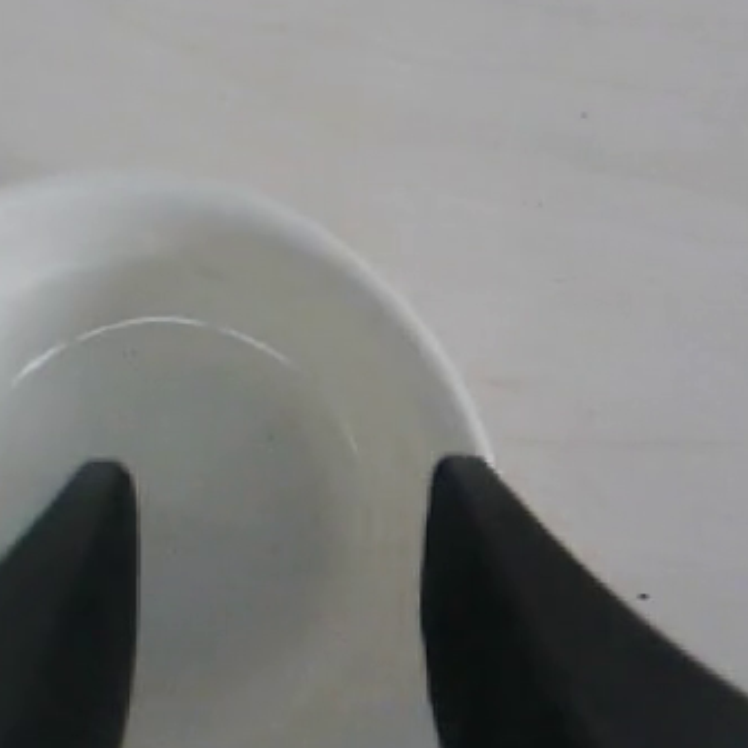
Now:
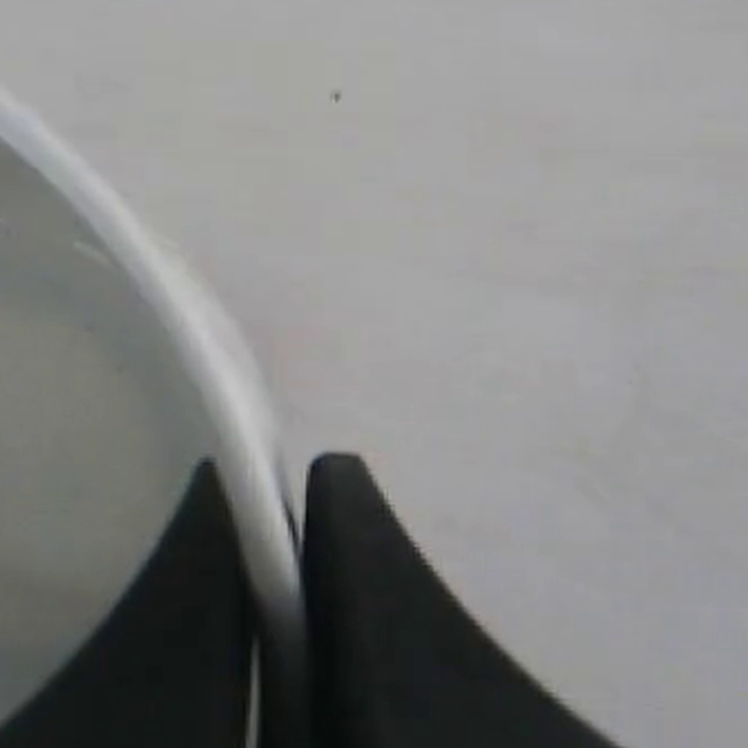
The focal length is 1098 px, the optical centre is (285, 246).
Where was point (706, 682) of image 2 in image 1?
out of view
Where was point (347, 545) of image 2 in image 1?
on the gripper
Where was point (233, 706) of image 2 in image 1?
on the gripper
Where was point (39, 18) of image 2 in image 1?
out of view
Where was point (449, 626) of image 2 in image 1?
on the gripper
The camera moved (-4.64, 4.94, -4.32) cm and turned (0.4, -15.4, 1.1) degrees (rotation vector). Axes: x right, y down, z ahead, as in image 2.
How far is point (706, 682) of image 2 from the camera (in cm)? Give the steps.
In image 1: out of view, so can't triangulate
Estimated depth ~ 25.4 cm
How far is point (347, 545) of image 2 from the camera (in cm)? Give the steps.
In image 1: it moves with the camera, so can't triangulate
Estimated depth ~ 9.4 cm
